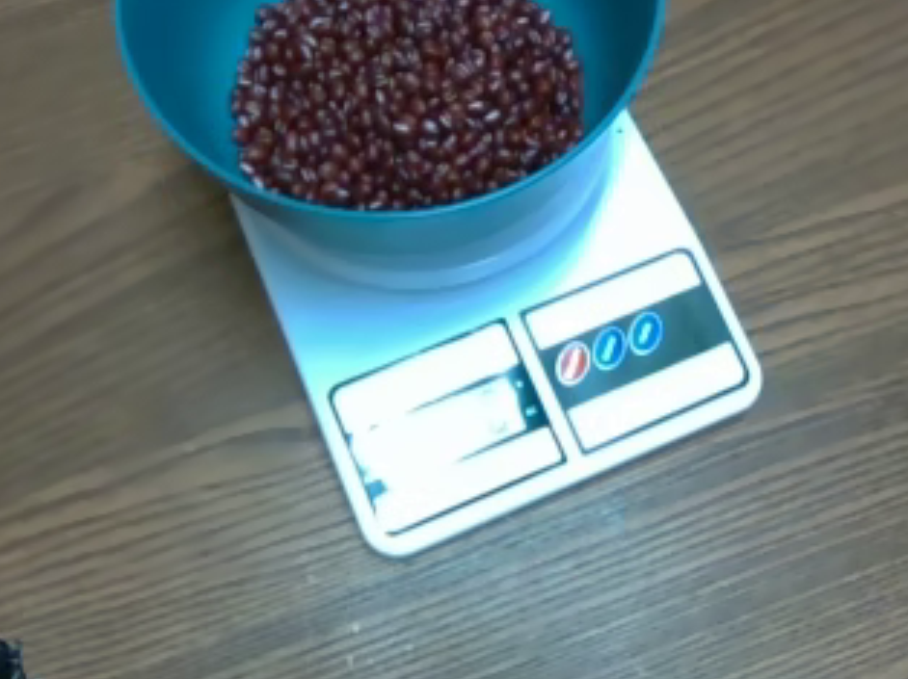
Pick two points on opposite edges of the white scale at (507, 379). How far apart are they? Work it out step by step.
Real size: about 15.0 cm
Opposite edges: (306, 386), (692, 232)
Size in pixels = sqrt((692 - 306)^2 + (386 - 232)^2) = 416 px
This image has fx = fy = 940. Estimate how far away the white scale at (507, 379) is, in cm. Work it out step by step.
Distance = focal length * real size / size in pixels = 940 * 15.0 / 416 = 33.9 cm
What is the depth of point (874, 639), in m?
0.322
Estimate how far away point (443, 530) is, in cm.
31.7
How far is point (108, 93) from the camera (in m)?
0.387
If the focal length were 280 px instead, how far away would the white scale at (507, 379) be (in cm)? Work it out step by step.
Distance = focal length * real size / size in pixels = 280 * 15.0 / 416 = 10.1 cm
